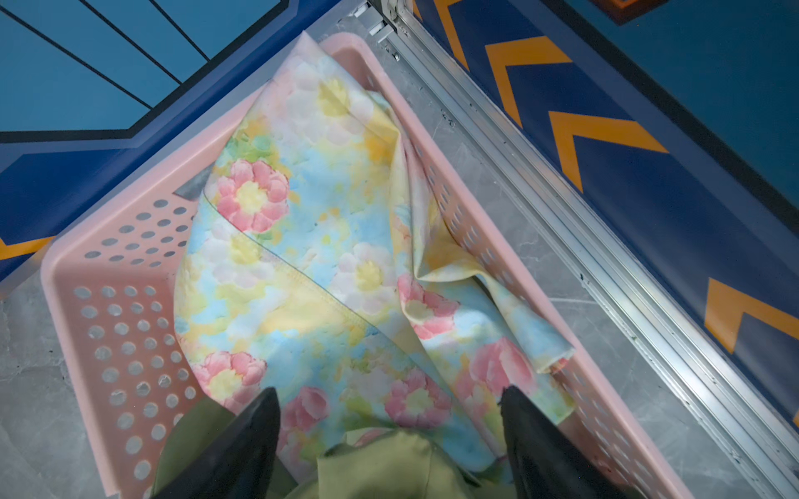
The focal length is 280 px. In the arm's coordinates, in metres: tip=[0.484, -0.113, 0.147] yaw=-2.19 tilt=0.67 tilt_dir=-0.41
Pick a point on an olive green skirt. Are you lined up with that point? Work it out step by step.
Olive green skirt: pixel (389, 467)
Going straight down, the gripper lands at: (414, 341)
Error right in the image ~ -0.006 m
Error up in the image ~ -0.043 m
Image right, in the arm's axes = (cos(yaw), sin(yaw)) = (cos(-2.19), sin(-2.19)) = (-0.580, -0.814)
Image up, in the arm's axes = (-sin(yaw), cos(yaw)) = (0.814, -0.580)
Move = error right * image right + error up * image up = -0.006 * (-0.580, -0.814) + (-0.043) * (0.814, -0.580) = (-0.032, 0.030) m
Goal = tip + move = (0.484, -0.113) + (-0.032, 0.030) = (0.452, -0.083) m
Length of the move = sqrt((-0.032)**2 + 0.030**2) = 0.044 m
Lined up (within 0.02 m)? 0.044 >= 0.02, so no
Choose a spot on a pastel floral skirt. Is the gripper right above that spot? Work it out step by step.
Pastel floral skirt: pixel (311, 259)
Going straight down, the gripper lands at: (414, 341)
Error right in the image ~ -0.072 m
Error up in the image ~ 0.059 m
Image right, in the arm's axes = (cos(yaw), sin(yaw)) = (cos(-2.19), sin(-2.19)) = (-0.580, -0.814)
Image up, in the arm's axes = (-sin(yaw), cos(yaw)) = (0.814, -0.580)
Move = error right * image right + error up * image up = -0.072 * (-0.580, -0.814) + 0.059 * (0.814, -0.580) = (0.090, 0.024) m
Goal = tip + move = (0.484, -0.113) + (0.090, 0.024) = (0.574, -0.089) m
Length of the move = sqrt(0.090**2 + 0.024**2) = 0.093 m
Lined up (within 0.02 m)? 0.093 >= 0.02, so no
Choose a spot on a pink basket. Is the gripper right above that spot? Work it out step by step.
Pink basket: pixel (108, 323)
Going straight down, the gripper lands at: (414, 341)
Error right in the image ~ -0.206 m
Error up in the image ~ 0.017 m
Image right, in the arm's axes = (cos(yaw), sin(yaw)) = (cos(-2.19), sin(-2.19)) = (-0.580, -0.814)
Image up, in the arm's axes = (-sin(yaw), cos(yaw)) = (0.814, -0.580)
Move = error right * image right + error up * image up = -0.206 * (-0.580, -0.814) + 0.017 * (0.814, -0.580) = (0.133, 0.158) m
Goal = tip + move = (0.484, -0.113) + (0.133, 0.158) = (0.617, 0.045) m
Length of the move = sqrt(0.133**2 + 0.158**2) = 0.207 m
Lined up (within 0.02 m)? 0.207 >= 0.02, so no
